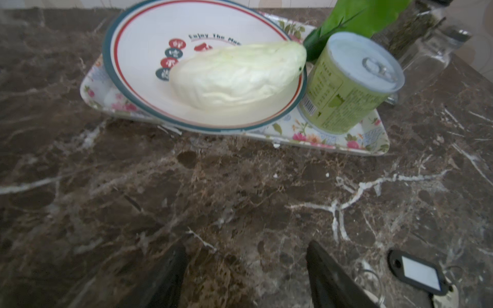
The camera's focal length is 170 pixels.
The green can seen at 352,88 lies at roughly fourteen centimetres from the camera.
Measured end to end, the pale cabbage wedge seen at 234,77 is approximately twelve centimetres.
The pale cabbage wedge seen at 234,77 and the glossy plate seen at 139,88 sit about eight centimetres from each other.
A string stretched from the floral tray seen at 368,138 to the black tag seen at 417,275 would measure twelve centimetres.
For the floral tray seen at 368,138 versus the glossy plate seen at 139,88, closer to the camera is the glossy plate.
